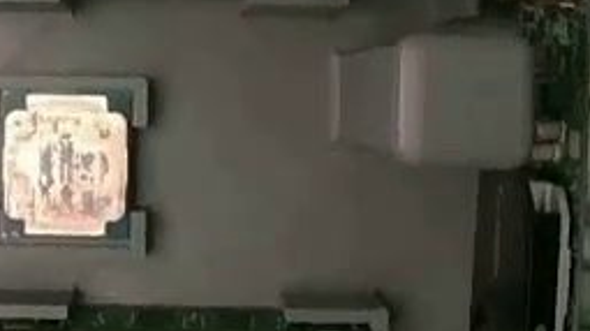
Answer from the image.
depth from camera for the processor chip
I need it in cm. 31.9
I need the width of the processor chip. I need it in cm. 4.4
